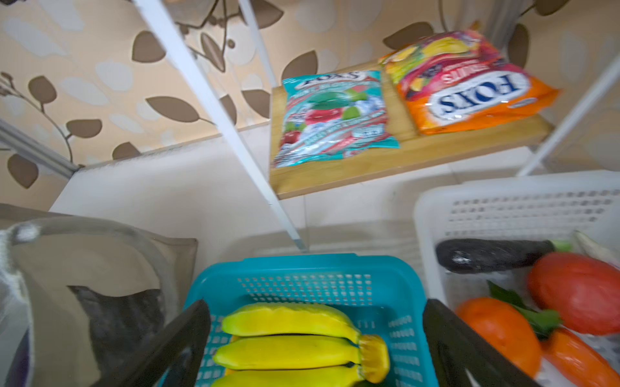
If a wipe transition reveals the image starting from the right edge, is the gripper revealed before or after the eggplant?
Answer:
after
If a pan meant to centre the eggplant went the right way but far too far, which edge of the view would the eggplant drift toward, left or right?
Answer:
left
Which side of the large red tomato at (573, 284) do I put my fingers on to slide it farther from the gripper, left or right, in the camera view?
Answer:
left
